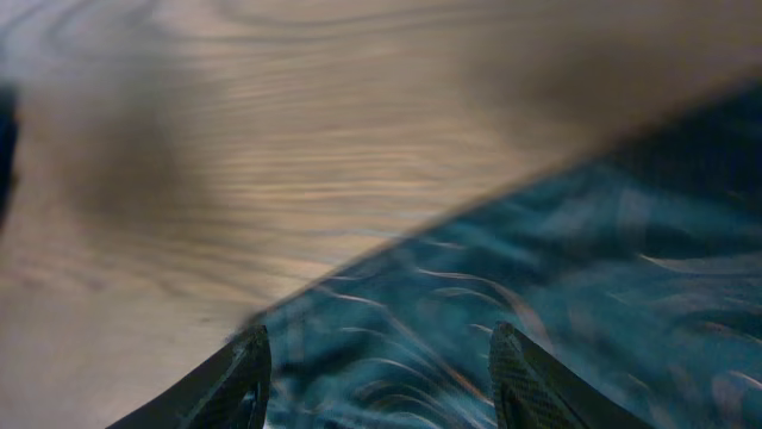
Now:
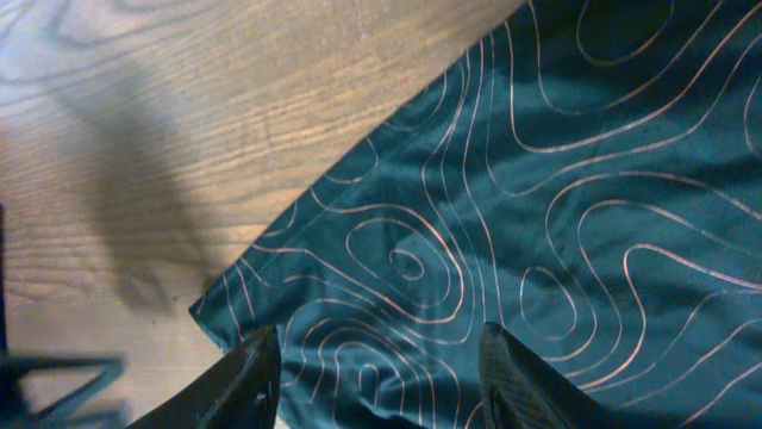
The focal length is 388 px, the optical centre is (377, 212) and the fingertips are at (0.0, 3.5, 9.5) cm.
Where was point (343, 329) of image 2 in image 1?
[396, 396]
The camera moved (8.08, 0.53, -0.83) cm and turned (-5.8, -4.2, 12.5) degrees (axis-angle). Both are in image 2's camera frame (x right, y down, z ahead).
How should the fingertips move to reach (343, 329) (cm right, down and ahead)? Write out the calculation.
Match in image 1: (396, 396)
Lens distortion: small
With the camera's turn undone = (396, 396) rotated by (5.8, 4.2, -12.5) degrees = (457, 341)
Disparity in x = 457 − 343 = 114 px
Pixels from centre = 457 − 377 = 80 px
Depth = (focal length × move right − pixels from centre × move ahead) / disparity = (388 × 8.08 − 80 × (-0.83)) / 114 = (3135.04 − (-66.4)) / 114 = 3201.44 / 114 = 28.1 cm
Right of the camera = (x − centre x) × depth / focal length = (343 − 377) × 28.1 / 388 = -2.5 cm
Down from the camera = (y − centre y) × depth / focal length = (329 − 212) × 28.1 / 388 = 8.5 cm
From the fingertips = (right, down, depth) − fingertips = (-2.5, 8.5, 28.1) − (0.0, 3.5, 9.5) = (-2.5, 5.0, 18.6) cm
Between the fingers? no
